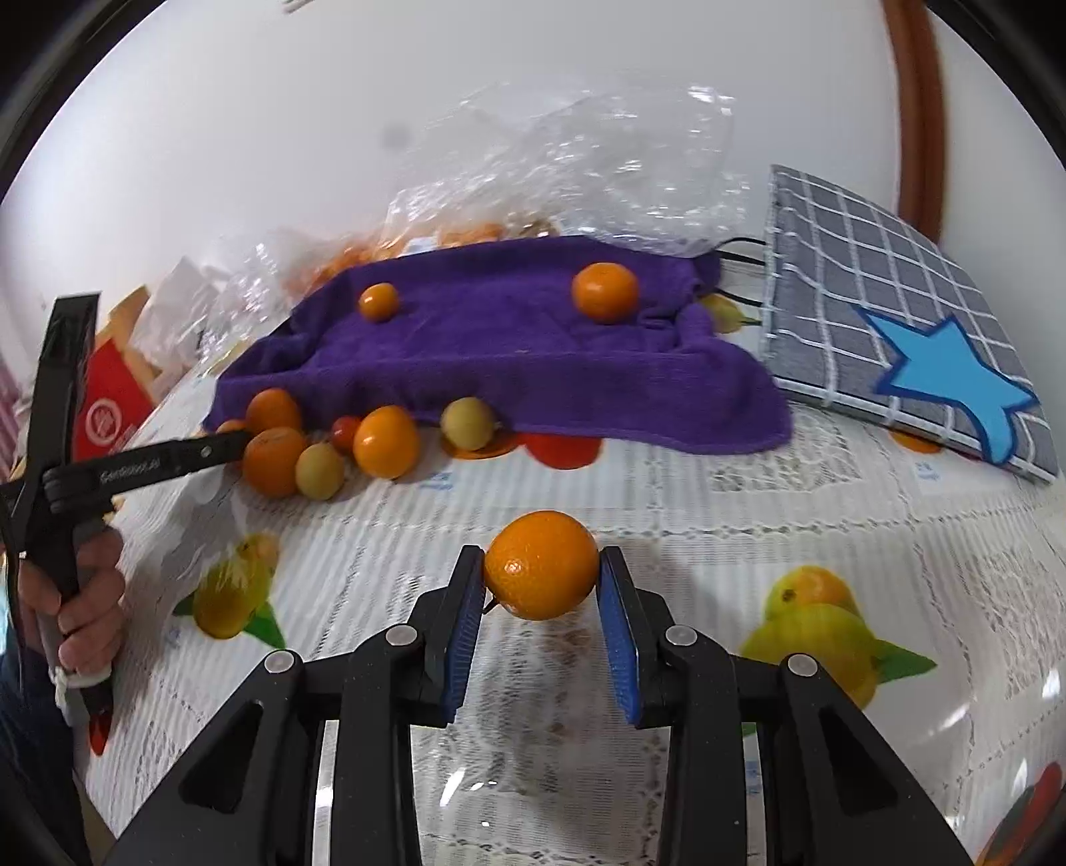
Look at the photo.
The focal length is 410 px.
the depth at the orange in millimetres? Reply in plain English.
It's about 103 mm away.
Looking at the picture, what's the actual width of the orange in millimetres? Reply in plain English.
Probably around 31 mm.
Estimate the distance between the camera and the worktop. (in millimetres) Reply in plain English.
Roughly 164 mm from the viewpoint.
